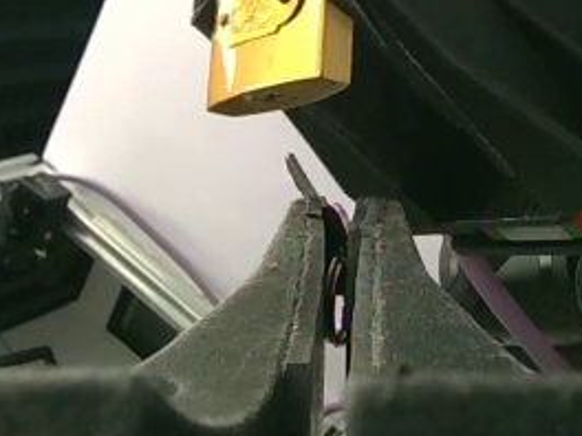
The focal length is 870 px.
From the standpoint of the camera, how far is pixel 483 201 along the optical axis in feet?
0.660

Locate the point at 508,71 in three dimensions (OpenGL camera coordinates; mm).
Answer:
(42, 28, -163)

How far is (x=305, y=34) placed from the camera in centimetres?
14.5

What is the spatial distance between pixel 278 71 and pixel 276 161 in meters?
0.660

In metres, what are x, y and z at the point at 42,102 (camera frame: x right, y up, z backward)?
(-0.840, 0.402, -3.038)

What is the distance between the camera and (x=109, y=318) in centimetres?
355.2

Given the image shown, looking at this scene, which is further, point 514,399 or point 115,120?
point 115,120

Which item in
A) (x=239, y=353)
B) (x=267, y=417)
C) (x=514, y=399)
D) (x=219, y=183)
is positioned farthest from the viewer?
(x=219, y=183)

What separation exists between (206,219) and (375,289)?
0.780 m

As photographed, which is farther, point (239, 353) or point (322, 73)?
point (322, 73)

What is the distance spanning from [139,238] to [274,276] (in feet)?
2.714

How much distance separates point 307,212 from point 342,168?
0.067 meters

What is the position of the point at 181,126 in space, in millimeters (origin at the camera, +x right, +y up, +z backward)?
(-105, 91, -859)

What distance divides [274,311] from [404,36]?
7.1cm

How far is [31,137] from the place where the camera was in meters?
3.128

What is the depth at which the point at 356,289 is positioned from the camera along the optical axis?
10.2 centimetres

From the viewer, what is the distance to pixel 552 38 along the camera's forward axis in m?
0.165

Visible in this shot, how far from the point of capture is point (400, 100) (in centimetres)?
19.9

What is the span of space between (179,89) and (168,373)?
786mm

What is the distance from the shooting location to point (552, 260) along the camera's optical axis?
0.283 m

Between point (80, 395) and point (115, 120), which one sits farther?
point (115, 120)

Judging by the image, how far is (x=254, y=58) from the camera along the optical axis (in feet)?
0.504

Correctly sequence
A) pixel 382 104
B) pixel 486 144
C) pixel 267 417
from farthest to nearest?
1. pixel 382 104
2. pixel 486 144
3. pixel 267 417
